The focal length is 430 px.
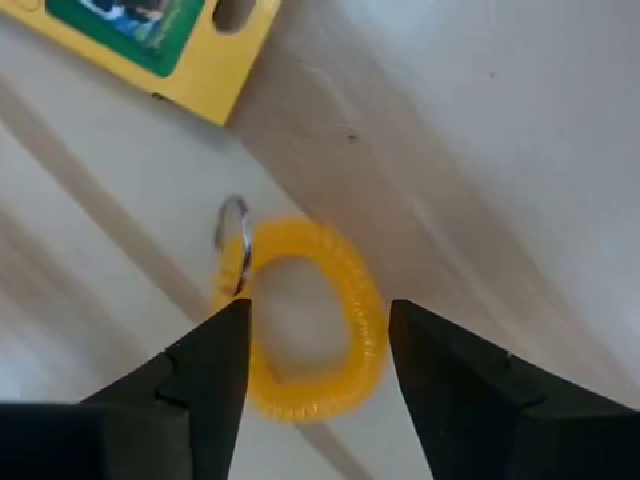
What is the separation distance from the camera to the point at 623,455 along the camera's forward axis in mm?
45

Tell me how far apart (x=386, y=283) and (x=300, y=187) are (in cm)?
3.4

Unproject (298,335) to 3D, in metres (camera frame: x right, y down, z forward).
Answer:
(-0.006, 0.026, 0.118)

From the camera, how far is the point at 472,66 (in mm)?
106

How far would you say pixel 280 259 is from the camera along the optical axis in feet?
0.373

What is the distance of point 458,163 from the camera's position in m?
0.111

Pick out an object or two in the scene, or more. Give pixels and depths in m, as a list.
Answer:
- crayon box (142, 32): 0.093 m

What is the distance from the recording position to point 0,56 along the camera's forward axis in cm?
10.4

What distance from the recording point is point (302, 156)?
0.110m

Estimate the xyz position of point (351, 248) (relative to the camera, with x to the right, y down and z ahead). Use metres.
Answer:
(0.008, 0.002, 0.113)

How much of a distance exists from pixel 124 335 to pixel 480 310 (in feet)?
0.323

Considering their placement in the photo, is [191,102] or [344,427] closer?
[191,102]

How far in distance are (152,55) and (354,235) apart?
64 millimetres

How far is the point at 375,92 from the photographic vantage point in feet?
0.351

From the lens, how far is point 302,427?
125 millimetres
